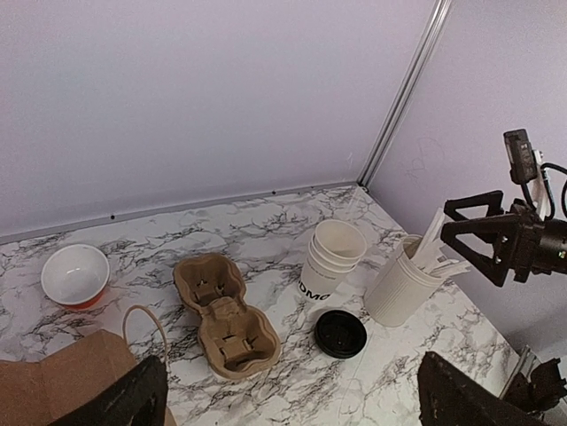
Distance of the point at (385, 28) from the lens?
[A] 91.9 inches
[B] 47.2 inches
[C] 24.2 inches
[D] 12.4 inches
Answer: C
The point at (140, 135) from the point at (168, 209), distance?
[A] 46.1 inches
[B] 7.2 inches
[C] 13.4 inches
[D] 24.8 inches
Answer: B
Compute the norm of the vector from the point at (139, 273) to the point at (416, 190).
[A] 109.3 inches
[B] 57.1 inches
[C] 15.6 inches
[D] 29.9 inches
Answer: D
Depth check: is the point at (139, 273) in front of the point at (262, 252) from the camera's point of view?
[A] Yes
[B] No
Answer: A
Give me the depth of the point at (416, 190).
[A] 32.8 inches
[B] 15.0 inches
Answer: A
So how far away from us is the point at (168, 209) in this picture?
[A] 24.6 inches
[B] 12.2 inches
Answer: A
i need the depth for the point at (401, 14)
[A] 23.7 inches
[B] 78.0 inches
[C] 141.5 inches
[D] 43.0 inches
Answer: A
